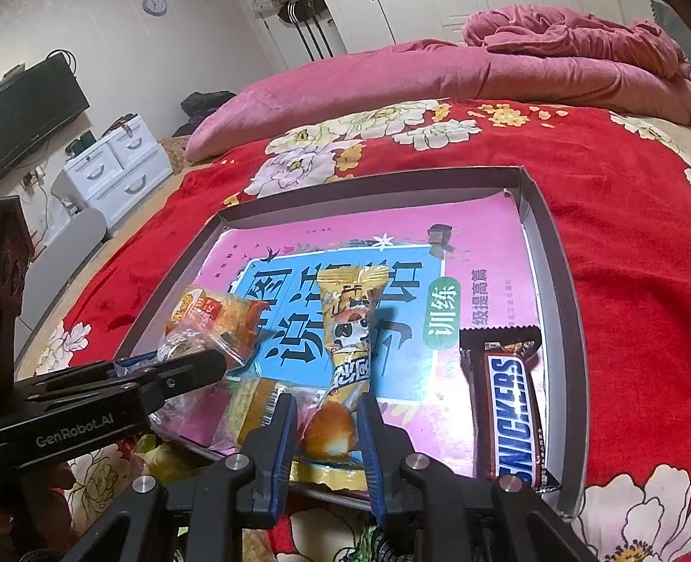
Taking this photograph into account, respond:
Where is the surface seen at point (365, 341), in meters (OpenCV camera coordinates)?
(0.009, 0.027, 0.139)

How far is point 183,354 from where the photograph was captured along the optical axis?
0.158 metres

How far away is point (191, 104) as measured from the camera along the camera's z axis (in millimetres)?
1811

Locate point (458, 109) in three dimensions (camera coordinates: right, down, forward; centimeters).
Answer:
(15.8, -24.3, 36.6)

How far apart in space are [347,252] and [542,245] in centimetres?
14.0

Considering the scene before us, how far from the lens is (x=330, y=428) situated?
0.116m

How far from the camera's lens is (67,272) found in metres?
0.922

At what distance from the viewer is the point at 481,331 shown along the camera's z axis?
5.32 inches

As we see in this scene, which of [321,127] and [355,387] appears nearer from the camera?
[355,387]

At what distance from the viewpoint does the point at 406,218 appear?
0.790ft

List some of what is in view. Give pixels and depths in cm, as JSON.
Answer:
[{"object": "yellow cartoon snack packet", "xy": [350, 333], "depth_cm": 14.3}, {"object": "grey tray", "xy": [570, 313], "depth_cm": 11.7}]

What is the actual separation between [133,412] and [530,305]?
0.195m

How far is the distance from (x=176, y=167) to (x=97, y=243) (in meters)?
0.643

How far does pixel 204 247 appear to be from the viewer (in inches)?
11.77

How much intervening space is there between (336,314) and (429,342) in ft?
0.170

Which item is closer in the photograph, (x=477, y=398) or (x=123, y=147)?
(x=477, y=398)

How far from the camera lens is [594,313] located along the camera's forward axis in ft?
0.432

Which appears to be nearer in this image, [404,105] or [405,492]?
[405,492]
